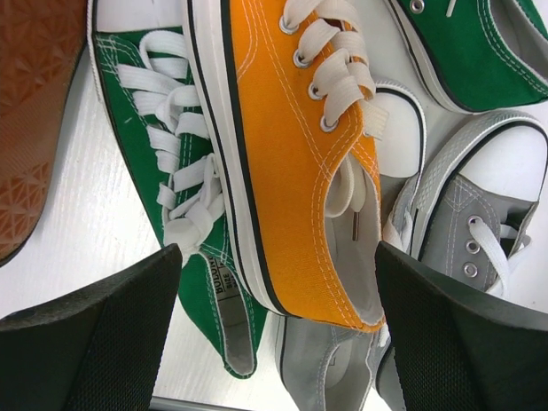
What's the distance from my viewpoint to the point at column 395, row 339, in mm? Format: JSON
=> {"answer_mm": 121}
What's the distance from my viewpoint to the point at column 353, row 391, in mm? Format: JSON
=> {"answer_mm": 269}
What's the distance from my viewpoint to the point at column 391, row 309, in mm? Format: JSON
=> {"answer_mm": 124}
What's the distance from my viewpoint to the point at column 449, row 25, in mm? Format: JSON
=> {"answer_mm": 194}
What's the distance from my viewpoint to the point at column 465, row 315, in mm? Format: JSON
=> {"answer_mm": 74}
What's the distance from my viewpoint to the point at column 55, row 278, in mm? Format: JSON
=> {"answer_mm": 253}
